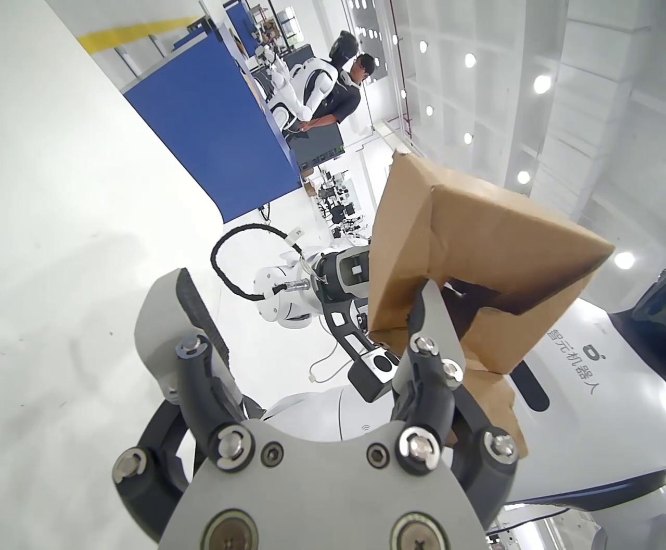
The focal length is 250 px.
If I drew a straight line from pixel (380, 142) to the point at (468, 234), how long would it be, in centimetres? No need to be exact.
Roughly 649 cm
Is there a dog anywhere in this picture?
No, there isn't
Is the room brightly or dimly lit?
Brightly lit
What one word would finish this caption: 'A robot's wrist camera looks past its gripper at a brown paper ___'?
Bag
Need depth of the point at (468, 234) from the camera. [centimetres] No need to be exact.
Roughly 10 cm
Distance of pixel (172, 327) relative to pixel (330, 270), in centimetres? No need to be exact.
Roughly 19 cm
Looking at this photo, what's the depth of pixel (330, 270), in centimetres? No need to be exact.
Roughly 27 cm
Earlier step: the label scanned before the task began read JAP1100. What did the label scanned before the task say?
JAP1100
